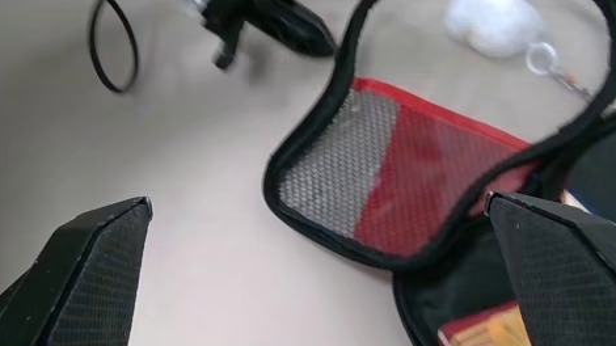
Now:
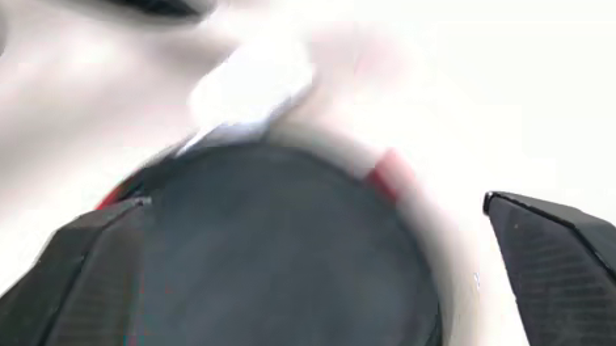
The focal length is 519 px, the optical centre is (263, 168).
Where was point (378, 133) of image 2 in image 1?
hidden
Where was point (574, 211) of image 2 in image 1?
on the gripper
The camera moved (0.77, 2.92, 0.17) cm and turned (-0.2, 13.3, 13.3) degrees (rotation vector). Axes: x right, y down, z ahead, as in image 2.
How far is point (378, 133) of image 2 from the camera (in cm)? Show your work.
Match in image 1: hidden, so can't triangulate
Estimated depth ≈ 29.1 cm
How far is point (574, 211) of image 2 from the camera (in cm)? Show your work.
Match in image 1: it moves with the camera, so can't triangulate
Estimated depth ≈ 8.2 cm
